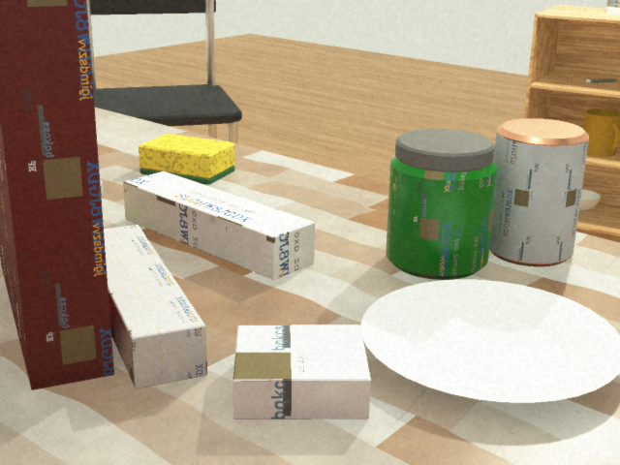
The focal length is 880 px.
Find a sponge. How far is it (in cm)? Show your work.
Pixel: (187, 158)
Edge pixels: (139, 152), (233, 165)
Size in pixels = sqrt((233 - 139)^2 + (165 - 152)^2) = 95 px
Physical size ≈ 10.1 cm
Distance from the camera = focal length * physical size / size in pixels = 880 * 10.1 / 95 = 93.6 cm
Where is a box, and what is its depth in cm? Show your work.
Pixel: (300, 373)
Edge pixels: (233, 372), (368, 372)
Size in pixels = 368 - 233 = 135 px
Physical size ≈ 7.8 cm
Distance from the camera = focal length * physical size / size in pixels = 880 * 7.8 / 135 = 50.8 cm
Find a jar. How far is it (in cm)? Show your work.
Pixel: (441, 203)
Edge pixels: (389, 199), (492, 208)
Size in pixels = sqrt((492 - 389)^2 + (208 - 199)^2) = 103 px
Physical size ≈ 8.2 cm
Distance from the camera = focal length * physical size / size in pixels = 880 * 8.2 / 103 = 70.1 cm
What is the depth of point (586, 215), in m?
2.148
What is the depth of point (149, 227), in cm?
79.7
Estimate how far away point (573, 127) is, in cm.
72.7
